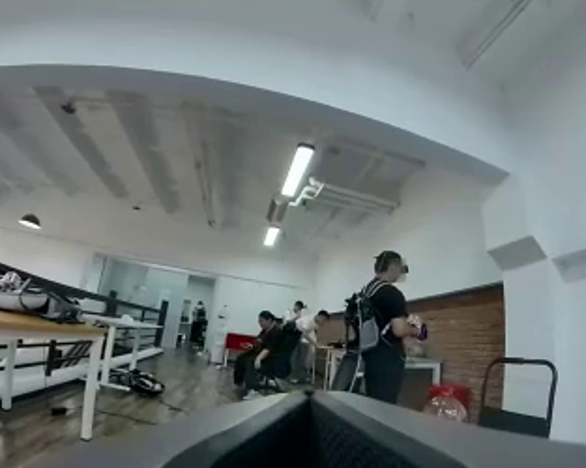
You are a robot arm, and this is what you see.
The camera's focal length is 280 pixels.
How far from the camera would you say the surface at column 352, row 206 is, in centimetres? Seen from the camera, the surface at column 352, row 206 lies at a depth of 1609.5 centimetres.
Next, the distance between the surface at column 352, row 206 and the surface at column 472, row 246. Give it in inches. The Euclidean distance from the surface at column 352, row 206 to the surface at column 472, row 246 measures 304.1 inches.
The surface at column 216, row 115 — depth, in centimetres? In this image, the depth of the surface at column 216, row 115 is roughly 1267.0 centimetres.
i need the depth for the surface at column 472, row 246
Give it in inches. In this image, the depth of the surface at column 472, row 246 is roughly 367.0 inches.
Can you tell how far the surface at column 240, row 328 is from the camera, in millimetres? The distance between the lens and the surface at column 240, row 328 is 21764 millimetres.
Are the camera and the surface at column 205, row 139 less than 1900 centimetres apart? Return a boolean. True
